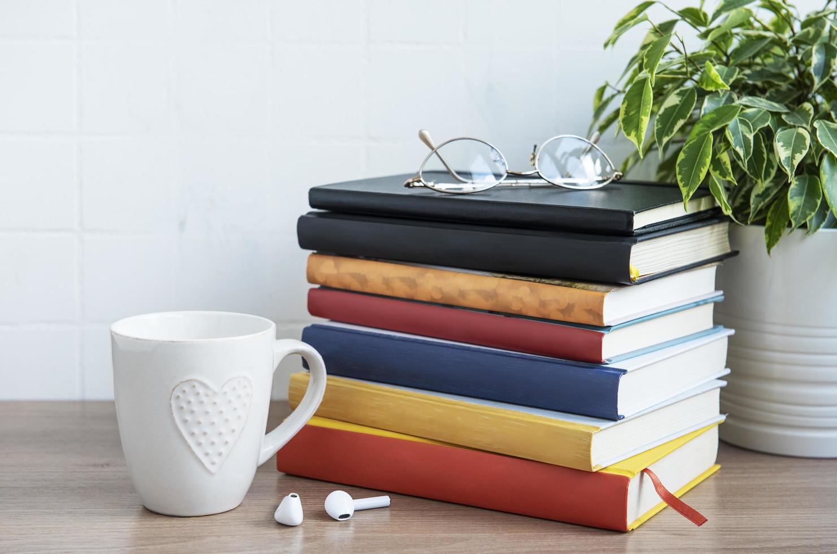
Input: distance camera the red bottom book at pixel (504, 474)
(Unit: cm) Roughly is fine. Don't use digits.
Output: Sixty-seven centimetres
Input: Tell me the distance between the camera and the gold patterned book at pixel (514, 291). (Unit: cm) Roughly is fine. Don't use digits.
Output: Sixty-seven centimetres
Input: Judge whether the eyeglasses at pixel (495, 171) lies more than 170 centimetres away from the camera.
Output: No
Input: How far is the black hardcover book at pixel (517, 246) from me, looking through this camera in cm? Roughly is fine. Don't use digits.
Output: Sixty-seven centimetres
